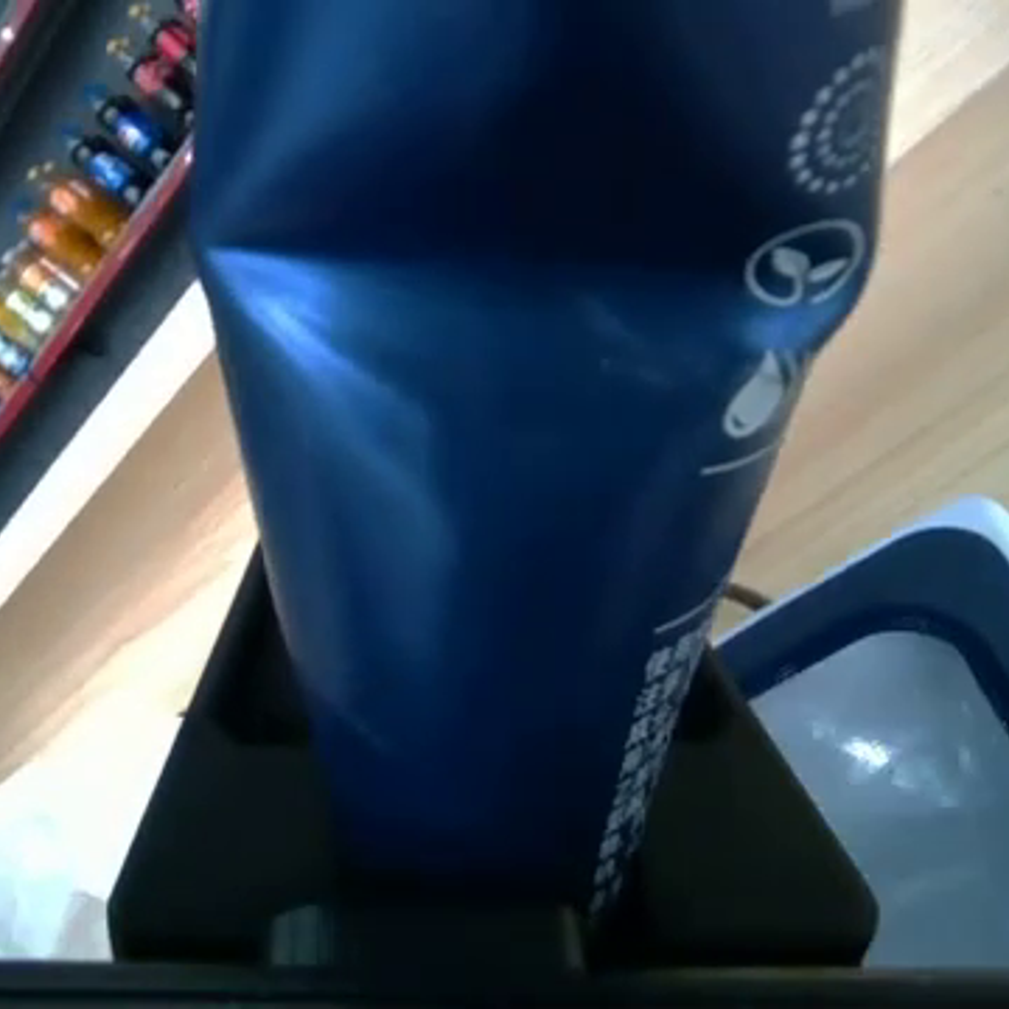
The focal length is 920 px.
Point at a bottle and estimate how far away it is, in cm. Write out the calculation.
Location: (135, 130)
Opposite edges: (85, 88), (169, 158)
Apparent size = √((169 - 85)² + (158 - 88)²) = 109 px
True size ≈ 20.8 cm
Depth = focal length · true size / apparent size = 920 · 20.8 / 109 = 175.6 cm
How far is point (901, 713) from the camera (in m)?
0.139
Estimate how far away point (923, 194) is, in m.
0.356
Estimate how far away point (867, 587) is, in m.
0.157
